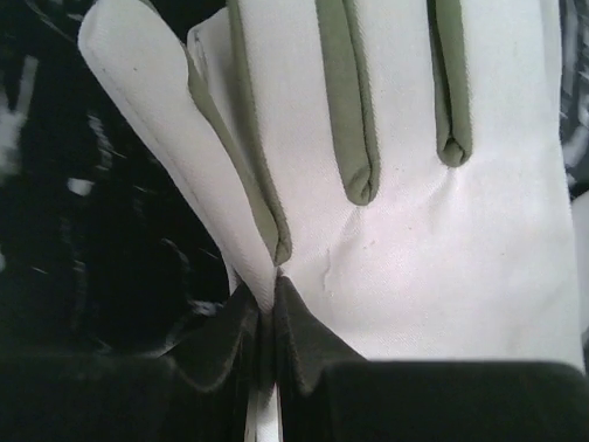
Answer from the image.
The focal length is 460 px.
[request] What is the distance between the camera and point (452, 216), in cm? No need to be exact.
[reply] 16 cm
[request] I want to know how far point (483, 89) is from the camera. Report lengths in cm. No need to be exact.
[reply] 15 cm
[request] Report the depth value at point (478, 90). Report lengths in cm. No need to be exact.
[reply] 15 cm
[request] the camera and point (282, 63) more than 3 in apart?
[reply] yes
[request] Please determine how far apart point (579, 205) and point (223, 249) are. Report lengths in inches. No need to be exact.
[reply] 6 in
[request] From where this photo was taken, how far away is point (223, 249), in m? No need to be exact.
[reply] 0.13 m
